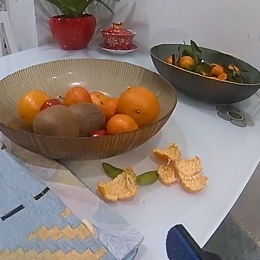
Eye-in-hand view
<question>How much distance separates the camera from the tan bowl at (81, 146)? Answer in a sentence.</question>
<answer>Relative to the camera, the tan bowl at (81, 146) sits at a depth of 0.248m.</answer>
<question>Need the farther of point (159, 3) and the dark bowl at (206, 90) from the camera. Answer in a sentence.</question>
<answer>For point (159, 3) versus the dark bowl at (206, 90), the deeper object is point (159, 3).</answer>
<question>Checking: how far is point (257, 219) from my camera right now? Answer in a sentence.</question>
<answer>The estimated depth of point (257, 219) from the camera is 0.706m.</answer>
<question>Guess how far point (0, 229) is from the lens. Answer in a sentence.</question>
<answer>Point (0, 229) appears at a camera distance of 0.197m.</answer>
<question>Has point (149, 19) got more than 1.7m of space between it and the camera?</question>
<answer>nope</answer>
